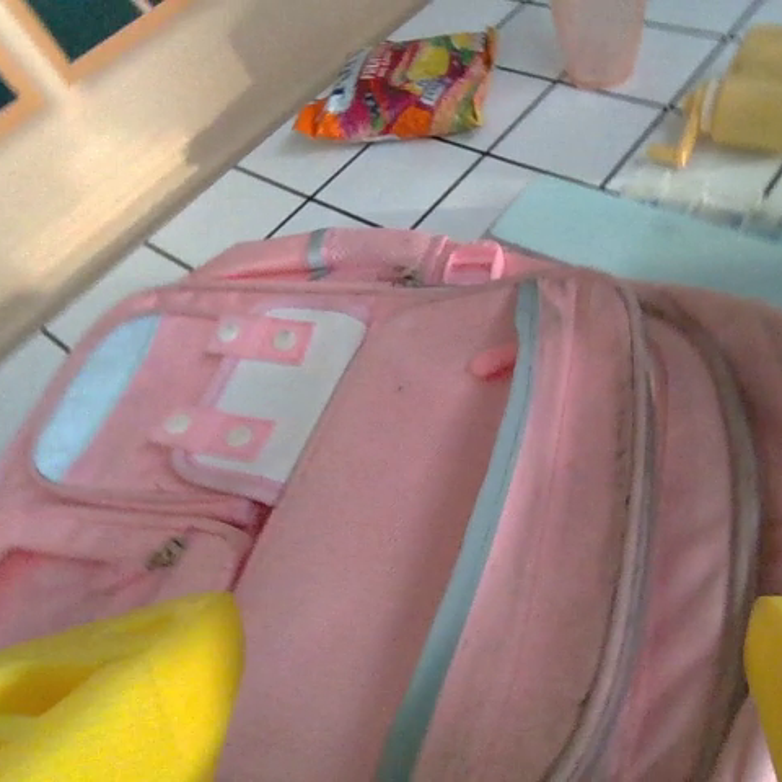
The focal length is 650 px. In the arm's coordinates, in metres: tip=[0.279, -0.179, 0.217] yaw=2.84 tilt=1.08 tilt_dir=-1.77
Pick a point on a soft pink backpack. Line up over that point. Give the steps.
Soft pink backpack: pixel (496, 489)
Where the gripper would land: (564, 726)
Error right in the picture ~ -0.018 m
Error up in the picture ~ 0.073 m
Picture right, in the arm's axes = (cos(yaw), sin(yaw)) = (cos(2.84), sin(2.84)) = (-0.955, 0.297)
Picture up, in the arm's axes = (-sin(yaw), cos(yaw)) = (-0.297, -0.955)
Move = error right * picture right + error up * picture up = -0.018 * (-0.955, 0.297) + 0.073 * (-0.297, -0.955) = (-0.004, -0.075) m
Target = tip + move = (0.279, -0.179) + (-0.004, -0.075) = (0.275, -0.254) m
Distance to move = sqrt((-0.004)**2 + (-0.075)**2) = 0.075 m
Already lined up (within 0.02 m)? 0.075 >= 0.02, so no
